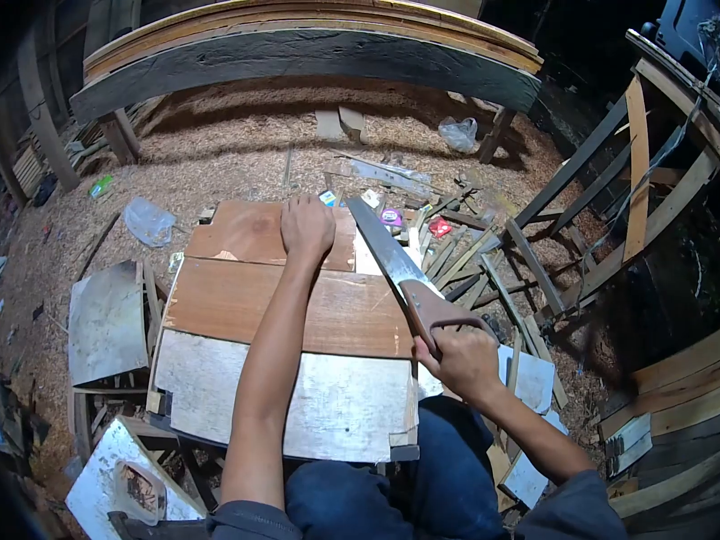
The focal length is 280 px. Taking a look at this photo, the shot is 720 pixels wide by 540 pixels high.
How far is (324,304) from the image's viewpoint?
15.54 inches

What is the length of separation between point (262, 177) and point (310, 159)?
214 millimetres

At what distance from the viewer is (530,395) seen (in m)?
0.668

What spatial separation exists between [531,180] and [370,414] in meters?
1.455

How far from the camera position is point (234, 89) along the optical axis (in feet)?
3.557

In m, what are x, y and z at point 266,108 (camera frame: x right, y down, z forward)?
(-0.454, -0.752, 1.092)

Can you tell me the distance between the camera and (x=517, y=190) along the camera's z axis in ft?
3.823

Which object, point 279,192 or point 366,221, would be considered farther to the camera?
point 279,192

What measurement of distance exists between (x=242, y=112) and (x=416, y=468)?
4.675 ft

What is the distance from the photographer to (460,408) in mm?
377

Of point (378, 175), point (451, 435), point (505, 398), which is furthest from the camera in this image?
point (378, 175)

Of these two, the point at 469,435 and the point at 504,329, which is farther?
the point at 504,329

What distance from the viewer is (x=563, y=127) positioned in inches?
76.69

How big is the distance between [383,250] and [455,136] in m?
1.027

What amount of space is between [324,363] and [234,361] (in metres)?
0.126

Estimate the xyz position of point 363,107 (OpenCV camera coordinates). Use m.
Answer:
(0.007, -0.767, 1.152)

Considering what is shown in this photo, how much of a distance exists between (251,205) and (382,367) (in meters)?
0.349

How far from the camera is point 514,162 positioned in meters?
1.281

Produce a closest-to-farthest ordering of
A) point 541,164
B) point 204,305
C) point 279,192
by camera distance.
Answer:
point 204,305
point 279,192
point 541,164

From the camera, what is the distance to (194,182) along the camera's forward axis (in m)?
0.963

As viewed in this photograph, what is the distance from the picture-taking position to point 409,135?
3.854ft

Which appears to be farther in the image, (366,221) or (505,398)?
(366,221)

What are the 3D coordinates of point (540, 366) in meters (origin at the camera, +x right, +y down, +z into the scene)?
(0.572, 0.313, 0.714)
